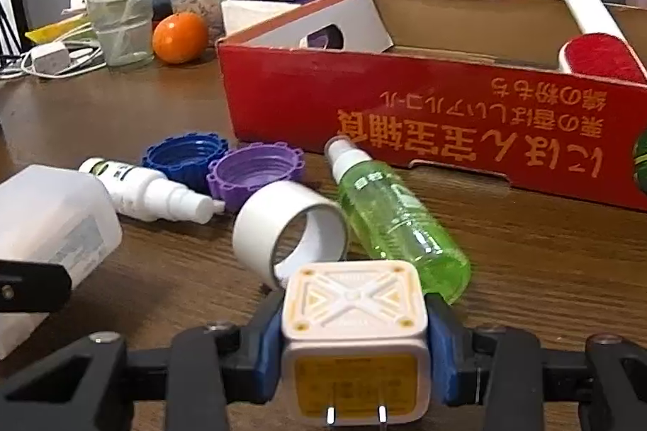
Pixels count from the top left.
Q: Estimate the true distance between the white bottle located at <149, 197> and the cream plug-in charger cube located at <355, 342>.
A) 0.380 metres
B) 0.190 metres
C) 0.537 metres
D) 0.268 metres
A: B
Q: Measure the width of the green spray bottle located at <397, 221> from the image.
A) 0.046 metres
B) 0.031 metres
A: B
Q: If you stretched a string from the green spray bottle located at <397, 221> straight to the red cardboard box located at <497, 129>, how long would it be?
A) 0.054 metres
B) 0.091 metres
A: B
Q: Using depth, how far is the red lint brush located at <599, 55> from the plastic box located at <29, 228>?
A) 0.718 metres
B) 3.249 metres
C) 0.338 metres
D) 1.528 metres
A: C
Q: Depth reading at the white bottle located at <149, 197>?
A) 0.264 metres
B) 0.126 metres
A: A
